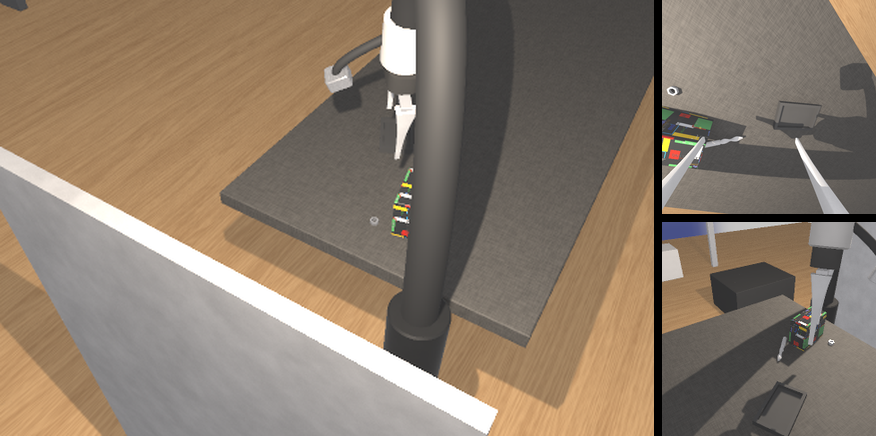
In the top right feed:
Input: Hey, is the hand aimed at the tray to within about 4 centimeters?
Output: Nope
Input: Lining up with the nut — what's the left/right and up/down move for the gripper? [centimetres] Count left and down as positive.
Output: [13.4, -4.1]
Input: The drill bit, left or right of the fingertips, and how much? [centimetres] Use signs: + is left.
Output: 6.7
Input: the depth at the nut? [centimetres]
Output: 18.1
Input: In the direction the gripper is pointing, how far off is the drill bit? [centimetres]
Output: 8.0
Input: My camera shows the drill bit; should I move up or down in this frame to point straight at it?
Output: down
